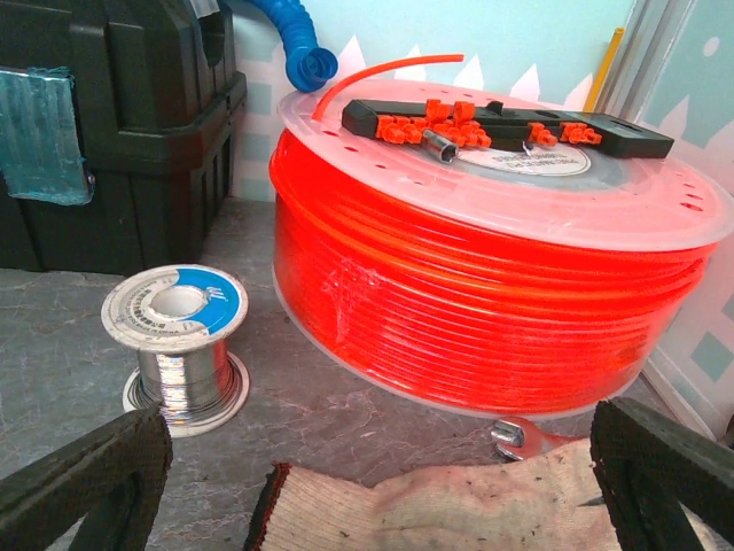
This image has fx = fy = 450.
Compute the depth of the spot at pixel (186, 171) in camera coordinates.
approximately 27.5 cm
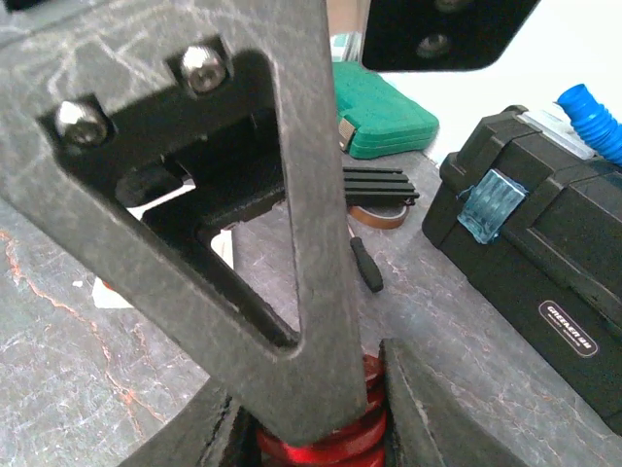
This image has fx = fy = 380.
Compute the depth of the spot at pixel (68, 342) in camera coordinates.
approximately 29.7 cm
